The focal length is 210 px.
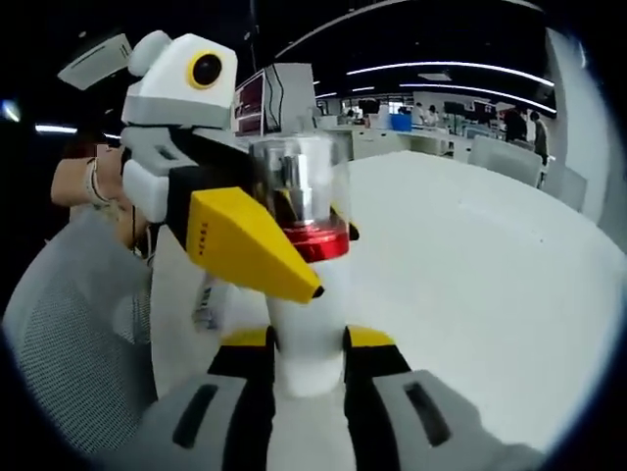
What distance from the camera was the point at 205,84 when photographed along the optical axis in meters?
0.09

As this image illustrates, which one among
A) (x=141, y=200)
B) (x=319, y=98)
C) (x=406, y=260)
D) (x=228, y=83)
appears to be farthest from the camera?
(x=319, y=98)

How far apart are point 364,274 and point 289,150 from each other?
0.20m

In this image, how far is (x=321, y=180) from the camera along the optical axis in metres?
0.07

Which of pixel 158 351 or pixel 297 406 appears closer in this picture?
pixel 297 406

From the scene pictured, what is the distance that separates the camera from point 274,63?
3414 mm

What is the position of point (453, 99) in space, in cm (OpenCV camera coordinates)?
(353.2, -337.9, 338.1)

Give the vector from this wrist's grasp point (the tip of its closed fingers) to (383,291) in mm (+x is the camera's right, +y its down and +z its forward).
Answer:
(68, 7, 84)

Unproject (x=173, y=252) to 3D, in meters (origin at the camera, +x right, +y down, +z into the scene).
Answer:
(-0.267, 0.034, 0.336)

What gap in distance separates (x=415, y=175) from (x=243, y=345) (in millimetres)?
641

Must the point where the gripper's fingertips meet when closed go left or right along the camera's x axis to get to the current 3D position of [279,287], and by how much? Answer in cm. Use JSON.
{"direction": "left", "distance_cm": 2.1}

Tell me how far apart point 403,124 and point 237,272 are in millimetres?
2968

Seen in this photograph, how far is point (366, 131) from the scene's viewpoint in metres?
2.57

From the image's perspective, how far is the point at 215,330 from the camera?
187 millimetres

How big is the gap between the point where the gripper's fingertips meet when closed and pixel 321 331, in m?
0.04

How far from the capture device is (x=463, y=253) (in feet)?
0.78

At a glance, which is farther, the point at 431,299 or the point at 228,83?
the point at 431,299

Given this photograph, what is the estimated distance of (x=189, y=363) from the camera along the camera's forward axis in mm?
149

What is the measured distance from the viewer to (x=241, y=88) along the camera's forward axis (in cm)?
60.5

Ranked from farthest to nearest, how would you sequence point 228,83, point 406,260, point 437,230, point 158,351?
point 437,230 → point 406,260 → point 158,351 → point 228,83

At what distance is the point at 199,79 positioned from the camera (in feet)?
0.28

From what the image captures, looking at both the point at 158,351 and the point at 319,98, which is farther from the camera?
the point at 319,98

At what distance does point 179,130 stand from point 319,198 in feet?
0.35

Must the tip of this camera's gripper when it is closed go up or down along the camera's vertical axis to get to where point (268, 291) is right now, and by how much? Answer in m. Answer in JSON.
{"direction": "up", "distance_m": 0.038}

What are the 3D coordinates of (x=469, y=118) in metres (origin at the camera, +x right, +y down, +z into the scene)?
(3.526, -2.603, 3.007)

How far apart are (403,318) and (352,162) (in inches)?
26.86

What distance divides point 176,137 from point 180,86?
0.04 meters
